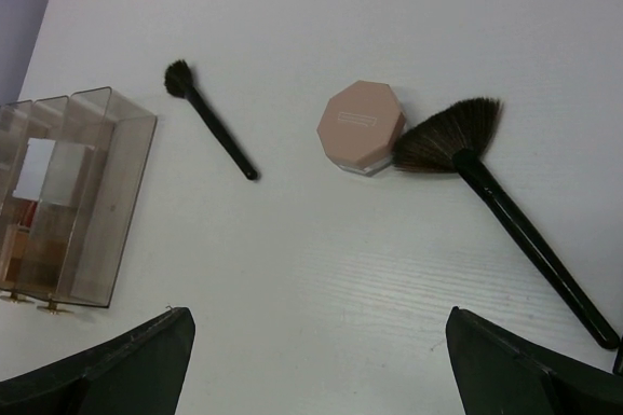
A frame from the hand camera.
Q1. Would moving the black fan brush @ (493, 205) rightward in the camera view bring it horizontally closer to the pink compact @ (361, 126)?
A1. no

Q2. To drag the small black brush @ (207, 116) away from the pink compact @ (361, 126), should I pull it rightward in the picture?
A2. no

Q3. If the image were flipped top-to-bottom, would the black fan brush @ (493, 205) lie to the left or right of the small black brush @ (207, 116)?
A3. right

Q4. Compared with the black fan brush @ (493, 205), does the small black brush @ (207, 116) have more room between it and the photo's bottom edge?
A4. yes

